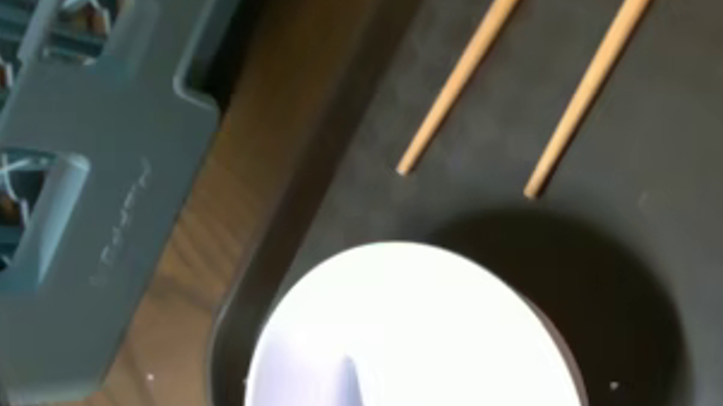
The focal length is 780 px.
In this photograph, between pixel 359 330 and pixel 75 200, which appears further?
pixel 75 200

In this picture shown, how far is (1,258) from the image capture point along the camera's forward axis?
0.322 m

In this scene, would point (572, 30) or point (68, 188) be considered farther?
point (68, 188)

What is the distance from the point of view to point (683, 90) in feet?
0.824

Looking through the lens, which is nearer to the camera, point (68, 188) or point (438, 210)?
point (438, 210)

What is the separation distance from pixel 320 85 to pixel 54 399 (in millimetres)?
198

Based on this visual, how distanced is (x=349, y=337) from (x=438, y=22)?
0.409 ft

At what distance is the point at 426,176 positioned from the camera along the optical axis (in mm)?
299

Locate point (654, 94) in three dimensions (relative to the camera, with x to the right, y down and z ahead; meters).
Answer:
(0.098, -0.036, 0.256)

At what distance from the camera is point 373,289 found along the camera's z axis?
0.916ft

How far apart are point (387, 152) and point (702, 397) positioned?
0.459ft

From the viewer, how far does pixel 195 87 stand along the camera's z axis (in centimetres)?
34.2

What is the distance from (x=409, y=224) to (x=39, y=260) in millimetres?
154

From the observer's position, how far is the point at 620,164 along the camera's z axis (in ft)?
0.856

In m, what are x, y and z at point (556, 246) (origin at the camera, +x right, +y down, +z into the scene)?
(0.068, 0.015, 0.272)

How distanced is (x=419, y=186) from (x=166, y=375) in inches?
6.08

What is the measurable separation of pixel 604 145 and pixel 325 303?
0.111m

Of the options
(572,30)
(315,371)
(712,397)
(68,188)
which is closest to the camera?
(712,397)

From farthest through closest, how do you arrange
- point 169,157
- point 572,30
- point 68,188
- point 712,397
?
point 169,157
point 68,188
point 572,30
point 712,397

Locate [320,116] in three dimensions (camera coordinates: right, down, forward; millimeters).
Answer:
(-17, -37, 327)

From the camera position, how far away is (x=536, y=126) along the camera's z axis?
0.907 ft

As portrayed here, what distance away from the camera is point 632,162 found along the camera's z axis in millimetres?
259

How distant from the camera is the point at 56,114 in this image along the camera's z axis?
0.292 meters
